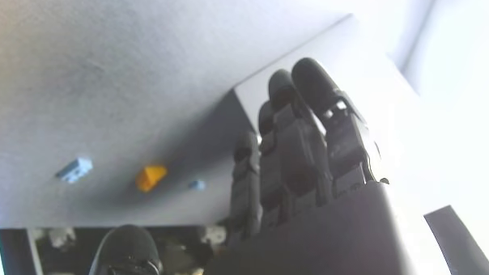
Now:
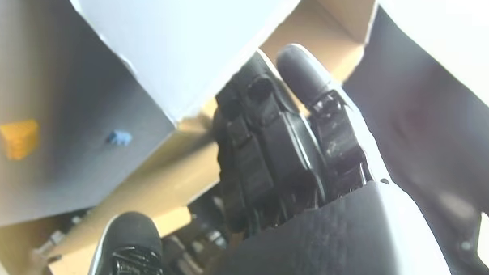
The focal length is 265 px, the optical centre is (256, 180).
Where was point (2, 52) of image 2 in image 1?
[182, 132]
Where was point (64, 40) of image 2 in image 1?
[214, 130]
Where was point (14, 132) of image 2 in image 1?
[153, 173]
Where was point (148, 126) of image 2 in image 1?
[217, 180]
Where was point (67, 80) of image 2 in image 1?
[199, 149]
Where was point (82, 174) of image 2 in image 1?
[158, 203]
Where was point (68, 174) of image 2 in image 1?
[151, 201]
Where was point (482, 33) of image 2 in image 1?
[479, 189]
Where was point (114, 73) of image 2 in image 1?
[224, 149]
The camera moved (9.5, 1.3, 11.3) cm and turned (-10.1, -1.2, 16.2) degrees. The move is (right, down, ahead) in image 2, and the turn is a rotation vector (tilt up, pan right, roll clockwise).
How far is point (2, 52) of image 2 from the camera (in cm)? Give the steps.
Match in image 1: (182, 132)
Lens distortion: too large to triangulate
Estimated depth ≈ 20.2 cm
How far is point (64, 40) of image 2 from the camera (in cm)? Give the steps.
Match in image 1: (214, 130)
Lens distortion: small
With the camera's turn undone = (214, 130) rotated by (10.1, 1.2, -16.2) degrees = (198, 94)
Shift in x = 198 − 64 = 134 px
Pixels from centre = 198 − 256 = -58 px
Depth = (focal length × move right − pixels from centre × move ahead) ÷ shift = (265 × 9.5 − (-58) × 11.3) ÷ 134 = (2517.5 − (-655.4)) ÷ 134 = 3172.9 ÷ 134 = 23.7 cm
